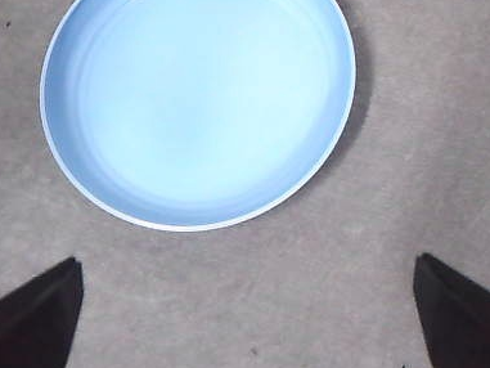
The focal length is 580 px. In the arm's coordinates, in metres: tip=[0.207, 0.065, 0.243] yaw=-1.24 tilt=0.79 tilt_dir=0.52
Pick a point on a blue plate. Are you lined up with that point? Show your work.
Blue plate: pixel (199, 76)
Going straight down, the gripper lands at: (319, 344)
Gap right in the picture ≈ -0.072 m
Gap up in the picture ≈ 0.164 m
Picture right, in the arm's axes = (cos(yaw), sin(yaw)) = (cos(-1.24), sin(-1.24)) = (0.325, -0.946)
Picture up, in the arm's axes = (-sin(yaw), cos(yaw)) = (0.946, 0.325)
Move = gap right · picture right + gap up · picture up = -0.072 · (0.325, -0.946) + 0.164 · (0.946, 0.325) = (0.132, 0.121) m
New position = tip + move = (0.207, 0.065) + (0.132, 0.121) = (0.339, 0.186) m
Length of the move = √(0.132² + 0.121²) = 0.179 m
Lined up (within 0.02 m)? 0.179 ≥ 0.02, so no
